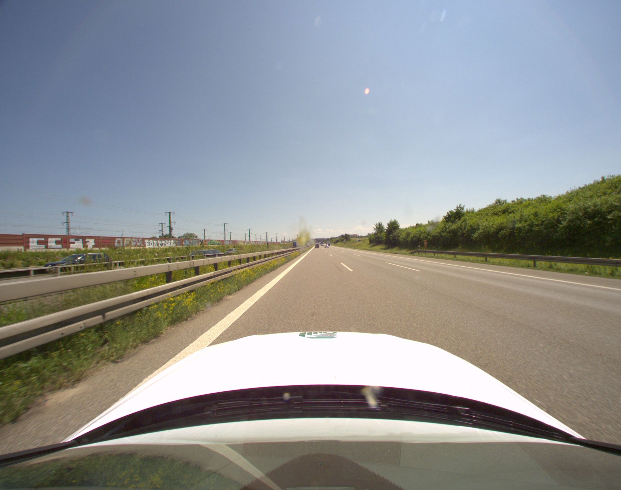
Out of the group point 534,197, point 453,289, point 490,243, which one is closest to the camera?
point 453,289

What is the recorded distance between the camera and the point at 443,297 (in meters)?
6.38

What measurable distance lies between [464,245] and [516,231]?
37.3 feet

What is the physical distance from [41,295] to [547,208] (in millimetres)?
32685

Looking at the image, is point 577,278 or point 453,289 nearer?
point 453,289

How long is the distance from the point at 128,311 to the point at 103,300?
790mm

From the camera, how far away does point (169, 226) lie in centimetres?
7389

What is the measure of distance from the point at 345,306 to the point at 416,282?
4593 millimetres

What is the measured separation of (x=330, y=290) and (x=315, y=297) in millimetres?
1252

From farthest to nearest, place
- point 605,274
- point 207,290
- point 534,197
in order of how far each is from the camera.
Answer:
point 534,197
point 605,274
point 207,290

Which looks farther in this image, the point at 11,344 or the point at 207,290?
the point at 207,290

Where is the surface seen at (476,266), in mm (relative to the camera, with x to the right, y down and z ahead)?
(10162, 1445, 14645)

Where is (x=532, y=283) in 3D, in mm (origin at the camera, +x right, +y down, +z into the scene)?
(7842, 1434, 8358)

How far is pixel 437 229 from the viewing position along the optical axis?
3972 cm

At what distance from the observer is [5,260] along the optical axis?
26.0 m

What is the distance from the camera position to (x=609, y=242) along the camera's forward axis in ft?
61.8

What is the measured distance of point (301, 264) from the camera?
60.9ft

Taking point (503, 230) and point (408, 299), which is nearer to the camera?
point (408, 299)

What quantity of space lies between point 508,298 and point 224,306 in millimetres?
7527

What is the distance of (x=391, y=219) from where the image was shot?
6395 cm

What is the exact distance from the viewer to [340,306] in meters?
5.68

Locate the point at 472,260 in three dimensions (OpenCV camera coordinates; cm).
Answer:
(1285, 135, 1897)

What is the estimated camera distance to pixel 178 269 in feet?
18.7
